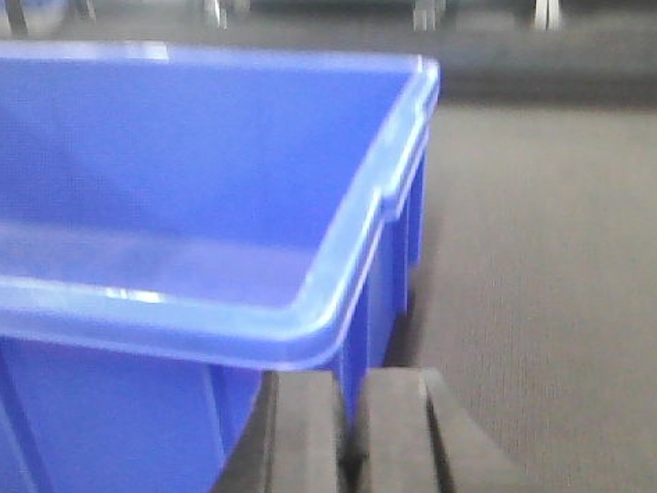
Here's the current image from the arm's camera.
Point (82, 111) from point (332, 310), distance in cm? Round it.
42
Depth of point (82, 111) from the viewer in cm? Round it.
59
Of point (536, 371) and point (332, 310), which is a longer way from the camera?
point (536, 371)
